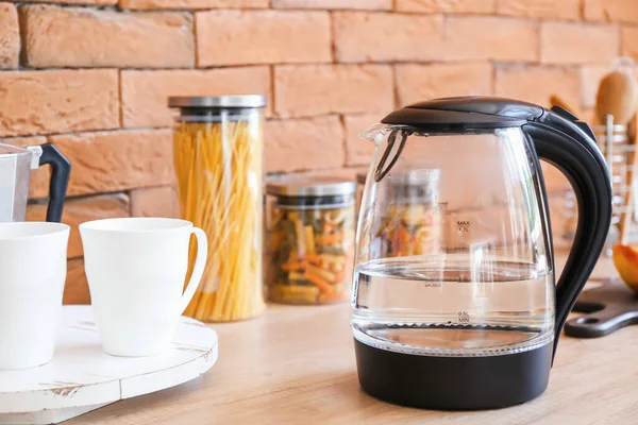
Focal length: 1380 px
<question>Looking at the white ceramic cup at pixel (139, 279), how wide is it?</question>
<answer>9.2 centimetres</answer>
<question>the black plastic handle grip at pixel (589, 198), width</question>
<answer>2.7 centimetres</answer>
<question>What does the glass electric kettle at pixel (475, 256) measure across?</question>
<answer>18.7 centimetres</answer>
<question>Sanity check: how long is the kettle black lid at pixel (466, 113) really?</question>
<answer>12.5 centimetres</answer>
<question>camera to the white ceramic cup at pixel (139, 279) distance pls</question>
<answer>112.8 centimetres</answer>
